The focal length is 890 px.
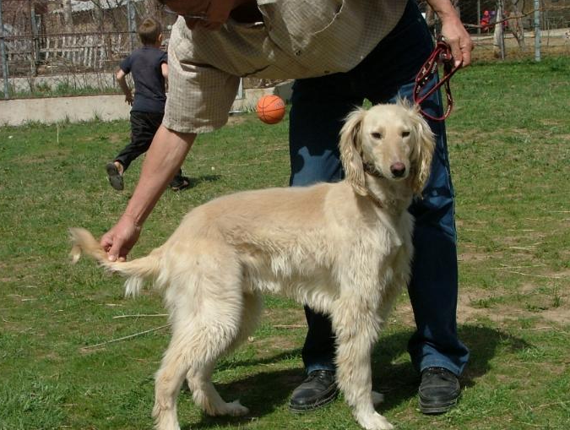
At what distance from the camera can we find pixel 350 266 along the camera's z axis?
413cm

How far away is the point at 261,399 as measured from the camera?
4.63m

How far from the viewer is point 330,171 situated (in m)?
4.57

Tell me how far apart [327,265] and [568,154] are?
695cm

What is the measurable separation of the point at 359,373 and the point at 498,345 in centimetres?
123

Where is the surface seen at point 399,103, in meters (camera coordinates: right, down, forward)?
(0.53, -0.52, 4.14)

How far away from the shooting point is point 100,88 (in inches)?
675

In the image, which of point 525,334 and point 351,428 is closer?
point 351,428

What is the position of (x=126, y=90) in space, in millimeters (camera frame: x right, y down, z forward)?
(-2152, -1682, 12138)

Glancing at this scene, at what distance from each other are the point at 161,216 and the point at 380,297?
16.9ft

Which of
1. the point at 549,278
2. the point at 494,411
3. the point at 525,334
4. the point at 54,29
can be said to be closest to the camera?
the point at 494,411

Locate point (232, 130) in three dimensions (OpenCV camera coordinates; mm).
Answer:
(-830, -1339, 14187)

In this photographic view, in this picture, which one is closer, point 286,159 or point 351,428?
point 351,428

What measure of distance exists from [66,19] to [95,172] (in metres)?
8.00

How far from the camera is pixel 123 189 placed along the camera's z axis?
1058 centimetres

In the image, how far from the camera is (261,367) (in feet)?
16.6

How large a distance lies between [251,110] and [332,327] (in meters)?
11.6

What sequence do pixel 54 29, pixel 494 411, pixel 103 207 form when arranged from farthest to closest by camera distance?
pixel 54 29 → pixel 103 207 → pixel 494 411

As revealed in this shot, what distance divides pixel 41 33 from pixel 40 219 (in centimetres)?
992

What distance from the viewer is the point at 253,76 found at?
440cm

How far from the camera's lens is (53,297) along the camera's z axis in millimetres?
6551

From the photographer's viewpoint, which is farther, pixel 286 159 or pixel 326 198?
pixel 286 159

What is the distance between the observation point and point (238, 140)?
1318 cm
